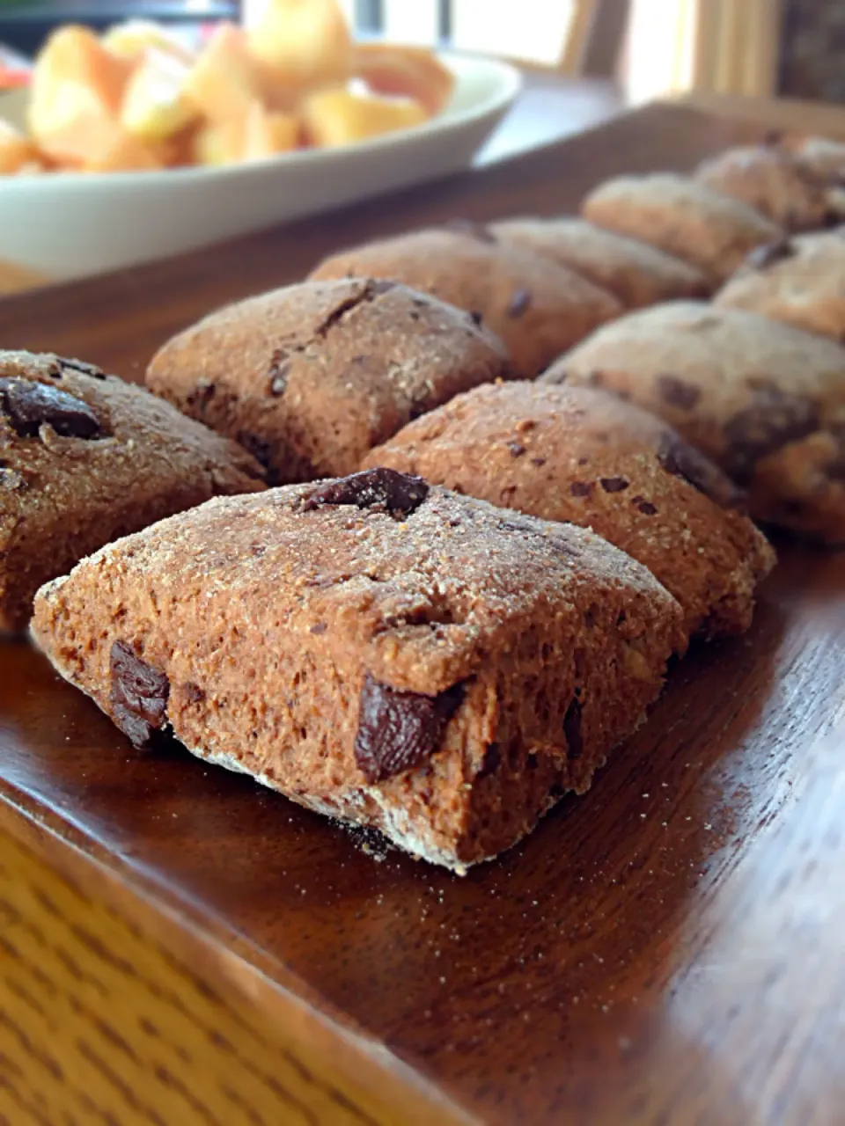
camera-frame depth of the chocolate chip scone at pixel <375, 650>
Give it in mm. I'd say 182 mm.
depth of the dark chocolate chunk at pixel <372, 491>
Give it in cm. It's 21 cm away.
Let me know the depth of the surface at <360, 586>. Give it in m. Its depth is about 0.19 m.
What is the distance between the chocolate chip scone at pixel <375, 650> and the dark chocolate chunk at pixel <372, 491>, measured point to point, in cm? Close to 3 cm.
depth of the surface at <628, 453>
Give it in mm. It's about 227 mm away.
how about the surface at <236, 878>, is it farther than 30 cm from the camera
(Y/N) N
